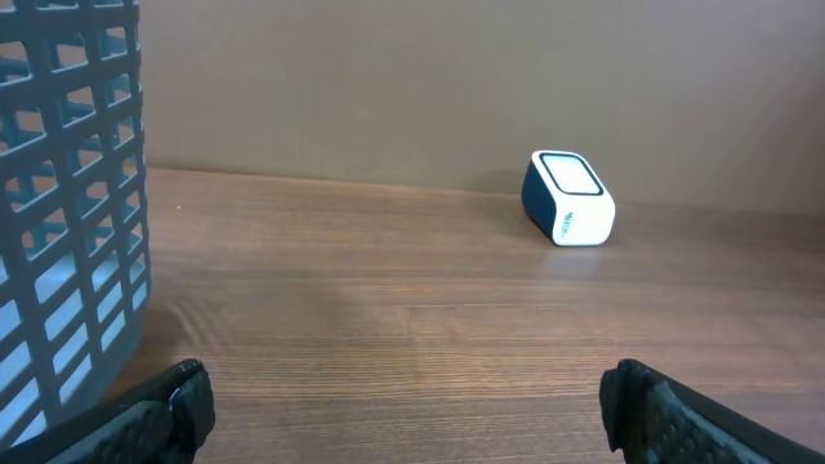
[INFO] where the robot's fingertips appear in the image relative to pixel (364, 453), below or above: above
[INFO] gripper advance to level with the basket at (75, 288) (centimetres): 10
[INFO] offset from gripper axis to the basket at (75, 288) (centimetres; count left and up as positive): (+17, -4)
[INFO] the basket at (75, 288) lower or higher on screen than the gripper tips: higher
